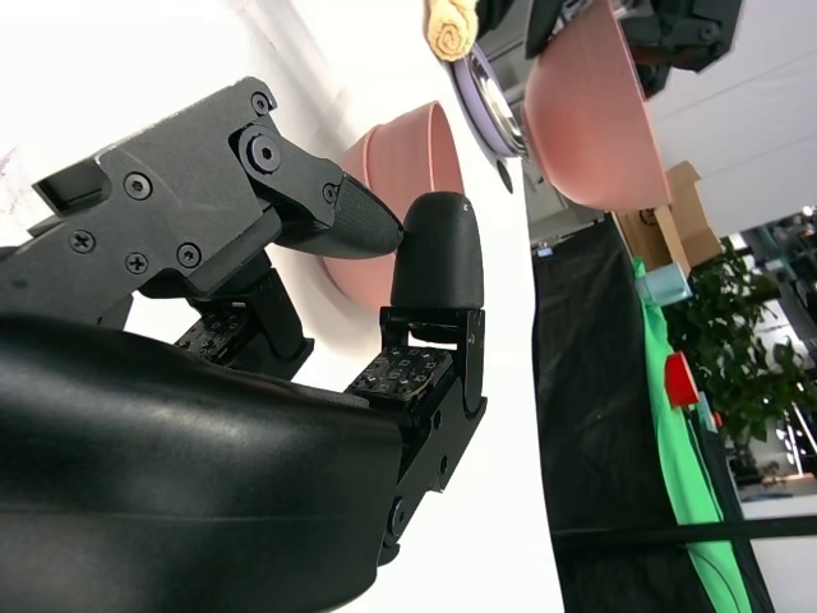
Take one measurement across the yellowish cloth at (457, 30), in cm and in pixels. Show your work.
Actual size ~ 6.0 cm
Edge pixels: (427, 30), (476, 30)
Size in the image = 476 - 427 = 49 px
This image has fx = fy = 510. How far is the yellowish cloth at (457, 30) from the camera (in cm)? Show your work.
Depth = focal length * actual size / size in the image = 510 * 6.0 / 49 = 62.4 cm
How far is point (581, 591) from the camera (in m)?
0.749
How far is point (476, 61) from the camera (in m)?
0.681
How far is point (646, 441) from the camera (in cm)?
80.8
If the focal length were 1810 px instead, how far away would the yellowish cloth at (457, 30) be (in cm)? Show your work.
Depth = focal length * actual size / size in the image = 1810 * 6.0 / 49 = 221.6 cm
